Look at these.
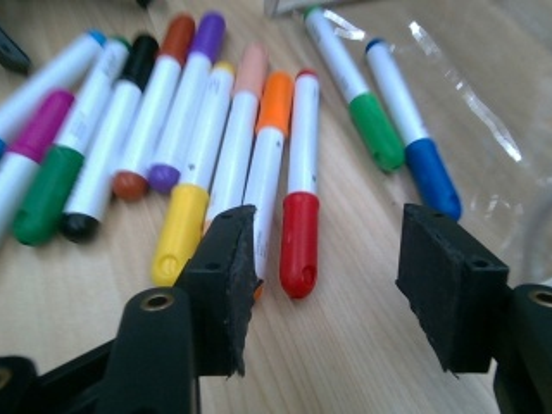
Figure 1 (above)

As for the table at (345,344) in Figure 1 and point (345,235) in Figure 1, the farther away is point (345,235) in Figure 1.
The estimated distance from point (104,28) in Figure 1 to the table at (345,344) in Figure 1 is 0.248 m.
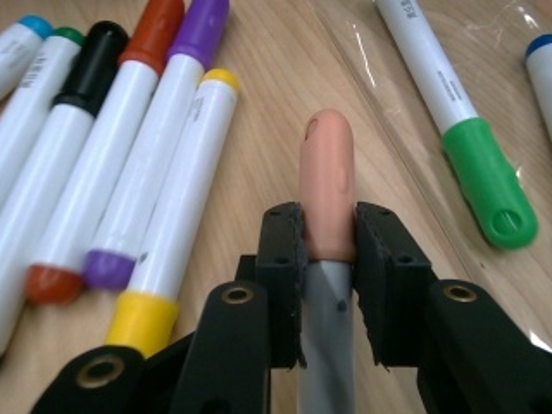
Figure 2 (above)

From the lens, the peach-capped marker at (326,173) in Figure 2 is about 0.098 m away.
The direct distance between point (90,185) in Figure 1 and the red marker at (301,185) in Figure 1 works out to 0.096 m.
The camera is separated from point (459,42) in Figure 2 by 0.170 m.
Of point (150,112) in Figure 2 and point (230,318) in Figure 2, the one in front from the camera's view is point (230,318) in Figure 2.
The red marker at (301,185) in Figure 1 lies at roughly 0.179 m from the camera.
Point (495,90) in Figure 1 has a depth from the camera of 0.244 m.
